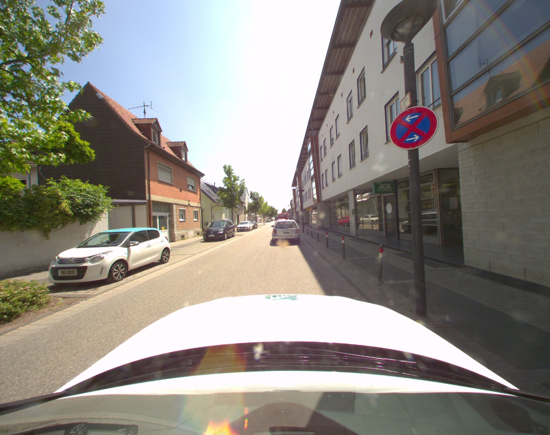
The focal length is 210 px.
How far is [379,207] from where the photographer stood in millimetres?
13407

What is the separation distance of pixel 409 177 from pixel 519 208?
235 inches

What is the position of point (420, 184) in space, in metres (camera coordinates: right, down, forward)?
(5.88, -1.29, 8.54)

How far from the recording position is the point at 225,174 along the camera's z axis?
21632 millimetres

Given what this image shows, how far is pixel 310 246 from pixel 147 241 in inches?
283

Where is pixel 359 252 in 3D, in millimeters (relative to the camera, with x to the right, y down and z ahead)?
(3151, 1390, 8082)

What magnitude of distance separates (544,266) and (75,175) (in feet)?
68.9

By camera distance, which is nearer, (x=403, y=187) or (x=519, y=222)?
(x=519, y=222)

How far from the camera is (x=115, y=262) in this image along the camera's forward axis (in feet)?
19.0

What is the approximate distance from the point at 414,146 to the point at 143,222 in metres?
15.6

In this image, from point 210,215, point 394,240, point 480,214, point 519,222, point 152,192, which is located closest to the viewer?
point 519,222

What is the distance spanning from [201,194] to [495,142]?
26.9m

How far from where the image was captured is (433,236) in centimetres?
806

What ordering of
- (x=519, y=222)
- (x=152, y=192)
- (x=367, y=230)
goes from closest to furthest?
1. (x=519, y=222)
2. (x=367, y=230)
3. (x=152, y=192)

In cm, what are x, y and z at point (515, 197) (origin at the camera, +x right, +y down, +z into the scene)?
(426, -33, 371)

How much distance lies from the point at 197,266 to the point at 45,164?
15.3ft

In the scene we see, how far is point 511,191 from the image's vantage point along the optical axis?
3.75 metres

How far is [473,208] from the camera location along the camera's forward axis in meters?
4.53

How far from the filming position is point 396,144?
3.11 metres

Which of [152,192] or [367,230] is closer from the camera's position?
[367,230]

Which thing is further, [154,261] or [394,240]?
[394,240]

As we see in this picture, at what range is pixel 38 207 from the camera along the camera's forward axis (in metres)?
7.36

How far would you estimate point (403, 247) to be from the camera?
7582mm
